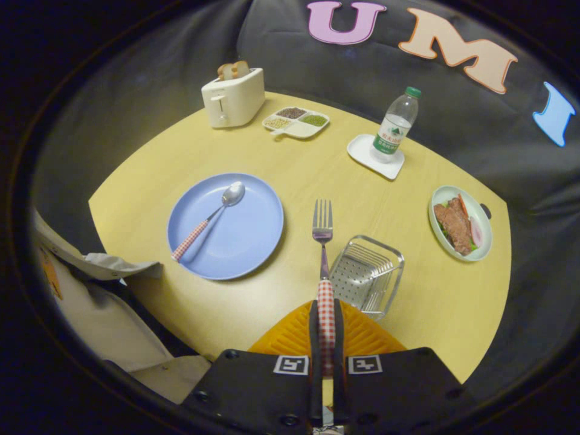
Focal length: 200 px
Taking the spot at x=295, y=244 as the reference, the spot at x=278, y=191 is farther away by 58 mm.
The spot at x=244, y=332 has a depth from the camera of 248 mm.
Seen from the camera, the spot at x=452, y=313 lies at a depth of 230 mm.
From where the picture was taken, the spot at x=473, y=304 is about 229 mm away.
